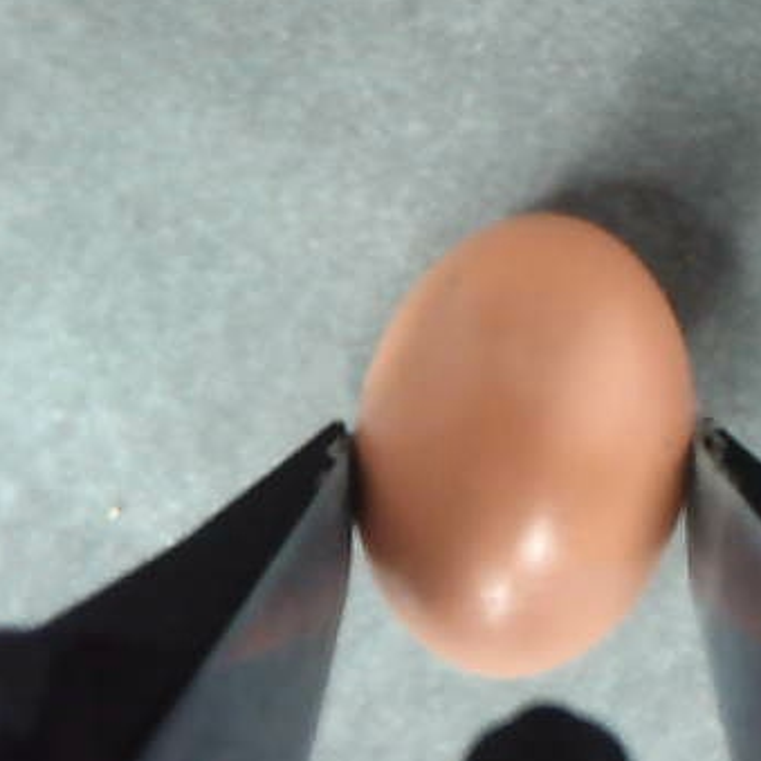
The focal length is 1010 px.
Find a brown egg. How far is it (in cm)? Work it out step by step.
Pixel: (528, 400)
Edges: (484, 671), (560, 215)
Size in the image = √((560 − 484)² + (671 − 215)²) = 462 px
True size ≈ 5.5 cm
Distance from the camera = focal length × true size ÷ size in the image = 1010 × 5.5 ÷ 462 = 12.0 cm
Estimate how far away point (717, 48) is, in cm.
14.3
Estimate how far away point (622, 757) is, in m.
0.089
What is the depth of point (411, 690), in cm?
15.7
